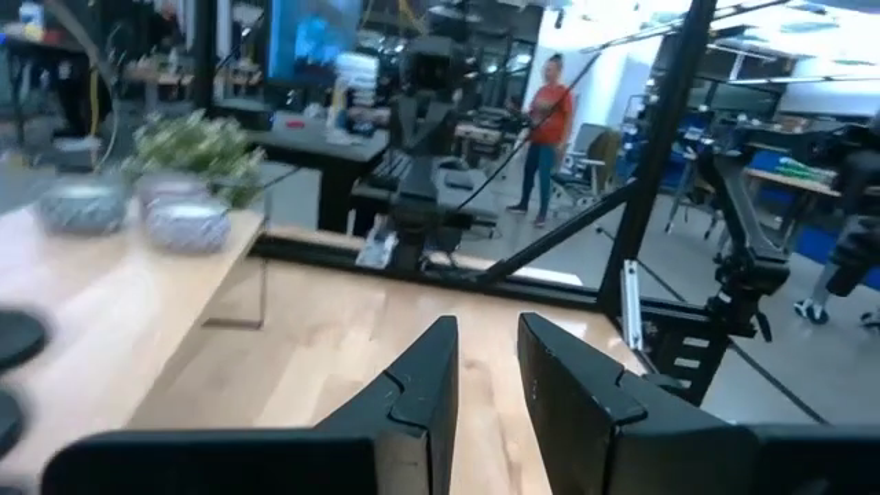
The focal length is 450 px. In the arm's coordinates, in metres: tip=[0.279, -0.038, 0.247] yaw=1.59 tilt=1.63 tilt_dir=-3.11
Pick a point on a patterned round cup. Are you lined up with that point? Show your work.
Patterned round cup: pixel (80, 206)
Where the gripper would land if lowered vertically: below the picture
Gap right in the picture ≈ -0.297 m
Gap up in the picture ≈ 0.251 m
Picture right, in the arm's axes = (cos(yaw), sin(yaw)) = (cos(1.59), sin(1.59)) = (-0.019, 1.000)
Picture up, in the arm's axes = (-sin(yaw), cos(yaw)) = (-1.000, -0.019)
Move = gap right × picture right + gap up × picture up = -0.297 × (-0.019, 1.000) + 0.251 × (-1.000, -0.019) = (-0.245, -0.302) m
New position = tip + move = (0.279, -0.038) + (-0.245, -0.302) = (0.034, -0.340) m
Length of the move = √((-0.245)² + (-0.302)²) = 0.389 m
Lined up (within 0.02 m)? 0.389 ≥ 0.02, so no
